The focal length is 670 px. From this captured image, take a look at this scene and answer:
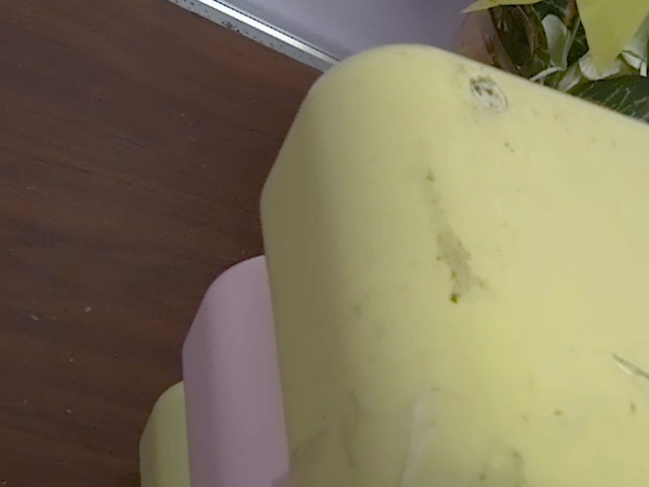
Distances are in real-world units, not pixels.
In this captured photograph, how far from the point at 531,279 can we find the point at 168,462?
0.616 ft

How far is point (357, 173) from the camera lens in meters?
0.139

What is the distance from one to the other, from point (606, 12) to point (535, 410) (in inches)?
6.57

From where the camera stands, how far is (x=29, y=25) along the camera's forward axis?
1.421 ft

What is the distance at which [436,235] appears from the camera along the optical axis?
128mm

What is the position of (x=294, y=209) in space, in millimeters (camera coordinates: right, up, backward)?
(-5, 6, -157)

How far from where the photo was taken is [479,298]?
4.83 inches

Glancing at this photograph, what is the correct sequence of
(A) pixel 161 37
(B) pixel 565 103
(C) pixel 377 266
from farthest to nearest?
(A) pixel 161 37 → (B) pixel 565 103 → (C) pixel 377 266

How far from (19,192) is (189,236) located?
73 mm

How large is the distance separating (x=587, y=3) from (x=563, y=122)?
3.68 inches

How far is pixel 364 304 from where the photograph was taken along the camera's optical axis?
4.99 inches

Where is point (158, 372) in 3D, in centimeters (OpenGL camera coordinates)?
(-7.1, -5.8, -34.3)

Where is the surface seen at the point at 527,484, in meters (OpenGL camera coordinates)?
(0.033, -0.038, -0.105)

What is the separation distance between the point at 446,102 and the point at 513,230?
3.1 centimetres

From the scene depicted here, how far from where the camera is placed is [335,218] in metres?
0.139

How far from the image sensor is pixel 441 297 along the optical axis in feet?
0.400

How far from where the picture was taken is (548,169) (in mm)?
149

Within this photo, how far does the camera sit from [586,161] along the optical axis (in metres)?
0.156

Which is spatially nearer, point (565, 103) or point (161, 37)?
point (565, 103)

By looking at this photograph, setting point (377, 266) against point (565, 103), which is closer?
point (377, 266)

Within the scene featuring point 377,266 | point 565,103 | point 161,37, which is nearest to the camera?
point 377,266
